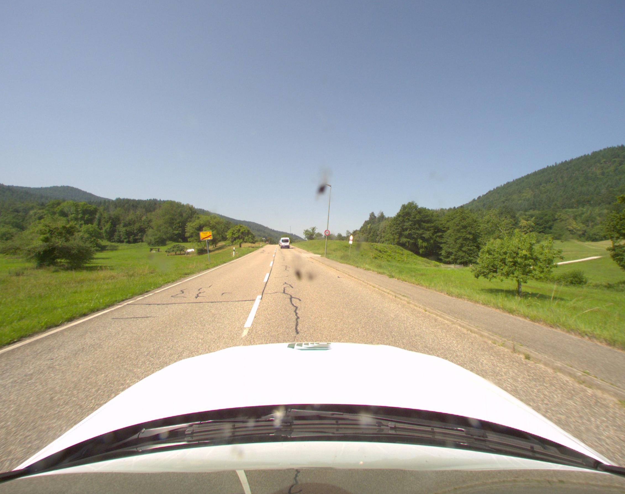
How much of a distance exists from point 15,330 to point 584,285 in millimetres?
53063

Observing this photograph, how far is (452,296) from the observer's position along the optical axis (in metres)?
7.44

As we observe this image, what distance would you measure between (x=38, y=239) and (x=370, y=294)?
52948mm

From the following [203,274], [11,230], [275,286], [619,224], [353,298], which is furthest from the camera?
[11,230]

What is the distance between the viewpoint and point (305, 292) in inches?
326

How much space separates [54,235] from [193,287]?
4692 centimetres

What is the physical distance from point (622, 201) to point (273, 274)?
46.2 metres

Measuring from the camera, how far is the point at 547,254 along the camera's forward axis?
19683 millimetres

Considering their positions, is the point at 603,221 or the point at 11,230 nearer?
the point at 603,221

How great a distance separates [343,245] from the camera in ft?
194

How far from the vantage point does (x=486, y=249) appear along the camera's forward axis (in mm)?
21872

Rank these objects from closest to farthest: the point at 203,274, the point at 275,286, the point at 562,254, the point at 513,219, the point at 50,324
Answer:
the point at 50,324 → the point at 275,286 → the point at 203,274 → the point at 562,254 → the point at 513,219

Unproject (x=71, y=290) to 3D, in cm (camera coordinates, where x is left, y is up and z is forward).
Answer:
(798, -143, 869)

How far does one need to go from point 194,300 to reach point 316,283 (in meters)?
4.40

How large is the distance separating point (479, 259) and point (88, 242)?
204 feet

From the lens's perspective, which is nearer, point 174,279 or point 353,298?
point 353,298

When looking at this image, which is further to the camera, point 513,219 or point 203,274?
point 513,219

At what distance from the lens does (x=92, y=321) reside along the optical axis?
5.54 meters

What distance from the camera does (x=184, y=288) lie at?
956 cm

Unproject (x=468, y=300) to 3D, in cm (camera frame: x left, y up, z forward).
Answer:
(-390, -133, 686)

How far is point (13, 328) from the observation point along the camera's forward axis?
15.5 feet

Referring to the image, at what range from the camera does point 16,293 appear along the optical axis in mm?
8499

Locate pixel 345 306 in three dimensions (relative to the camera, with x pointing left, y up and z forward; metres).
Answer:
(-0.78, -1.39, 6.44)
